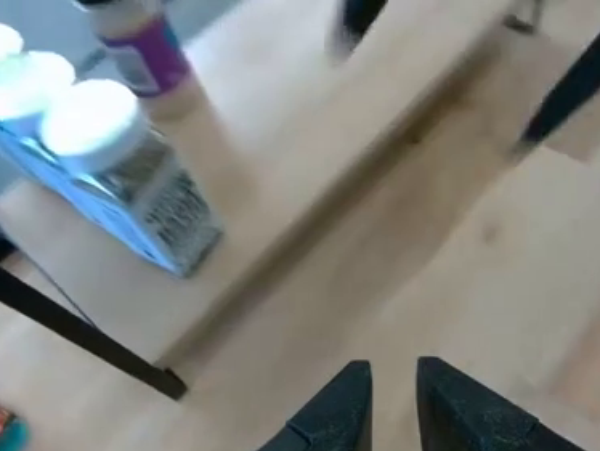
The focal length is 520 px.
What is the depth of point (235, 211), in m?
0.329
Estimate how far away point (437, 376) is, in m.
0.095
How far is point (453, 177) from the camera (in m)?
0.370
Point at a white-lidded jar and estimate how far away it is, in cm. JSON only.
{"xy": [114, 153], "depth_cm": 22.7}
